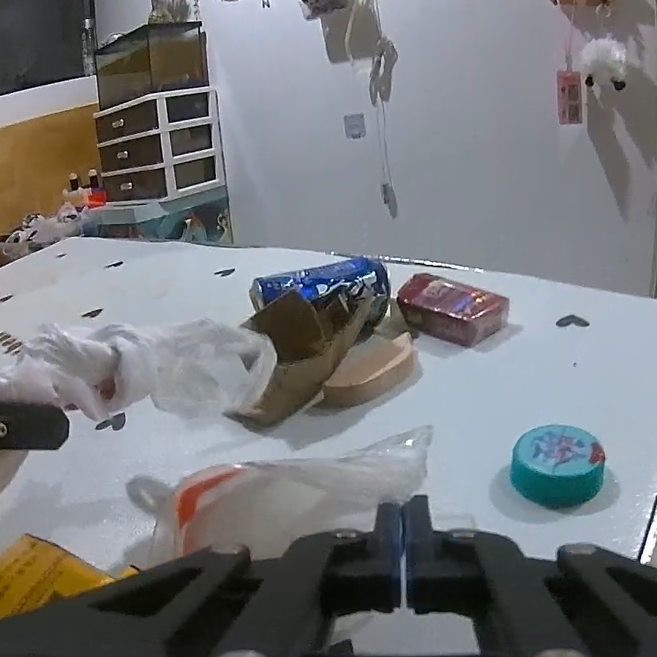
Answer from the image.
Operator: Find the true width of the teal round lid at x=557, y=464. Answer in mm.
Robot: 49 mm or so.
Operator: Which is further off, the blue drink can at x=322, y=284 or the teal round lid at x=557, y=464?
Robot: Looks like the blue drink can.
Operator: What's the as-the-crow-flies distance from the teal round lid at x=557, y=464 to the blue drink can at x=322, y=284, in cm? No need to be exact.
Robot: About 23 cm apart.
